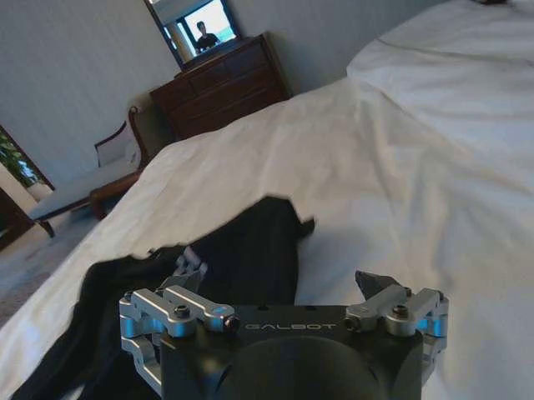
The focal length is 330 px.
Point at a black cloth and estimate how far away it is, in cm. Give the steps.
Position in the image: (206, 42)
Opposite edges: (196, 46), (216, 37)
Span in the image = √((216 - 196)² + (46 - 37)²) = 22 px
Physical span ≈ 22.2 cm
Depth = focal length · physical span / span in the image = 330 · 22.2 / 22 = 333.0 cm
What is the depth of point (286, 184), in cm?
71.3
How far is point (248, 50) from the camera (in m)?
2.729
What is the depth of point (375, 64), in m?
1.053
